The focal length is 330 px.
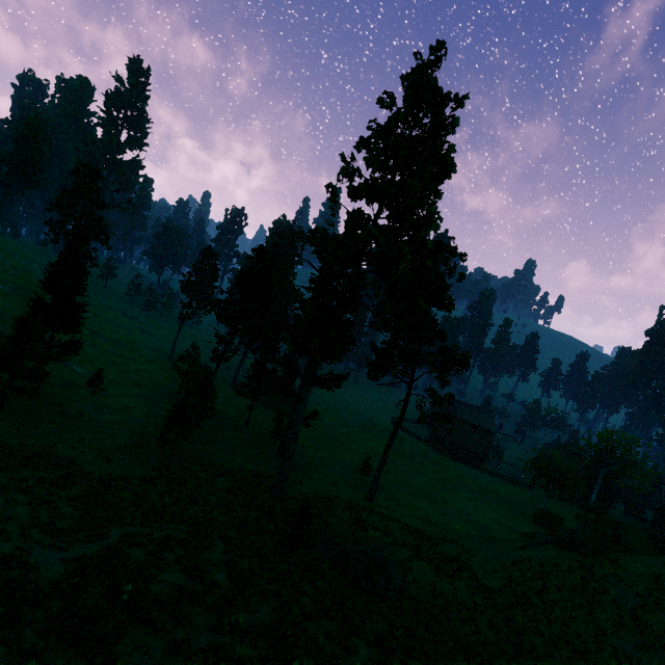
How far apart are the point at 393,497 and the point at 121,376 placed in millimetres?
42865

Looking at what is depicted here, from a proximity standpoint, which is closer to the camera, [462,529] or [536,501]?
[462,529]

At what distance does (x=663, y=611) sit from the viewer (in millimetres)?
20312

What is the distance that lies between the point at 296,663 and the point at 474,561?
21.8 meters

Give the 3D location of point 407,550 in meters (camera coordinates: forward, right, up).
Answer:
(28.05, 6.35, -18.36)

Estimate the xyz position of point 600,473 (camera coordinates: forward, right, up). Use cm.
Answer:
(6225, 5009, -2636)

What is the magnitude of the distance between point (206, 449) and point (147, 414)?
10667 mm

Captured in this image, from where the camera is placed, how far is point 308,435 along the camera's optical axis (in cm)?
5719

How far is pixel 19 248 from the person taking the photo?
68125mm

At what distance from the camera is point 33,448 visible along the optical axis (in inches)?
1029

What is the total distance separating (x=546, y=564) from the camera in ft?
83.4

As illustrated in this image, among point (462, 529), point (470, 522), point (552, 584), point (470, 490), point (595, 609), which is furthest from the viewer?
point (470, 490)

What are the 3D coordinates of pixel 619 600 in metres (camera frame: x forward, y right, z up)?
(21.23, 18.35, -17.09)

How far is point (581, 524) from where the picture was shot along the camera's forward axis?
2734 cm

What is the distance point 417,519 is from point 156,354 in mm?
56448

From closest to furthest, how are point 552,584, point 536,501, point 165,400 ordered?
point 552,584
point 165,400
point 536,501

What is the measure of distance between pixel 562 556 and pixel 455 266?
27447 mm

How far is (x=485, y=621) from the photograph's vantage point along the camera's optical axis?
2006cm

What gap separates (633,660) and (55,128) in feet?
396

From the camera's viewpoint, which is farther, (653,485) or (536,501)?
(653,485)

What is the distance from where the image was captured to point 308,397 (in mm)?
32031

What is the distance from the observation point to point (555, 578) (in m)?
23.8

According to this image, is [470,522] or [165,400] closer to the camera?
[470,522]
